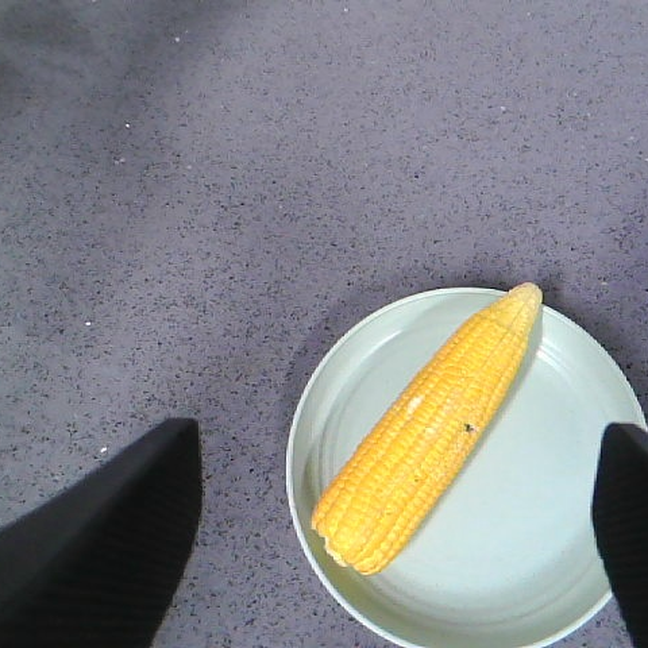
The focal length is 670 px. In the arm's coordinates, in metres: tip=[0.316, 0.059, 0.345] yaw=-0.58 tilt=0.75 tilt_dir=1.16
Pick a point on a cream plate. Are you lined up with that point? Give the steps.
Cream plate: at (501, 570)
Going straight down, the gripper lands at: (468, 531)
Error right in the image ~ 0.018 m
Error up in the image ~ -0.020 m
Image right, in the arm's axes = (cos(yaw), sin(yaw)) = (cos(-0.58), sin(-0.58)) = (0.836, -0.548)
Image up, in the arm's axes = (-sin(yaw), cos(yaw)) = (0.548, 0.836)
Move = error right * image right + error up * image up = 0.018 * (0.836, -0.548) + (-0.020) * (0.548, 0.836) = (0.004, -0.027) m
Goal = tip + move = (0.316, 0.059) + (0.004, -0.027) = (0.320, 0.032) m
Length of the move = sqrt(0.004**2 + (-0.027)**2) = 0.027 m
Lined up (within 0.02 m)? 0.027 >= 0.02, so no
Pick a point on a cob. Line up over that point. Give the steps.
Cob: at (398, 471)
Going straight down, the gripper lands at: (468, 531)
Error right in the image ~ -0.032 m
Error up in the image ~ 0.025 m
Image right, in the arm's axes = (cos(yaw), sin(yaw)) = (cos(-0.58), sin(-0.58)) = (0.836, -0.548)
Image up, in the arm's axes = (-sin(yaw), cos(yaw)) = (0.548, 0.836)
Move = error right * image right + error up * image up = -0.032 * (0.836, -0.548) + 0.025 * (0.548, 0.836) = (-0.013, 0.038) m
Goal = tip + move = (0.316, 0.059) + (-0.013, 0.038) = (0.303, 0.097) m
Length of the move = sqrt((-0.013)**2 + 0.038**2) = 0.040 m
Lined up already (within 0.02 m)? 0.040 >= 0.02, so no
